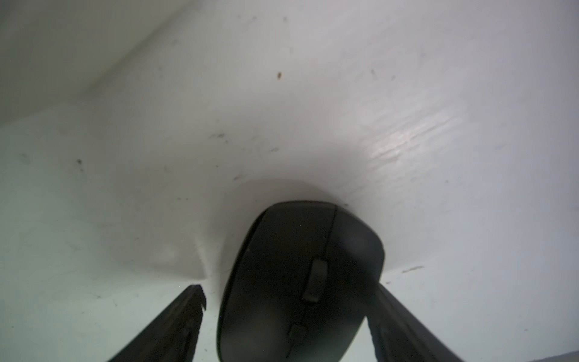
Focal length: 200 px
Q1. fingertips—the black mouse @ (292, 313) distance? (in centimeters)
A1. It measures 1.3 cm.

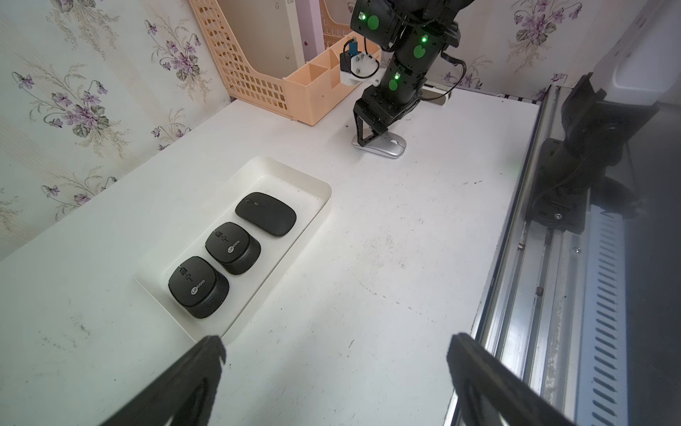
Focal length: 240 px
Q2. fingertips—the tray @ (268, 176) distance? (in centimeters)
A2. It measures 42.1 cm.

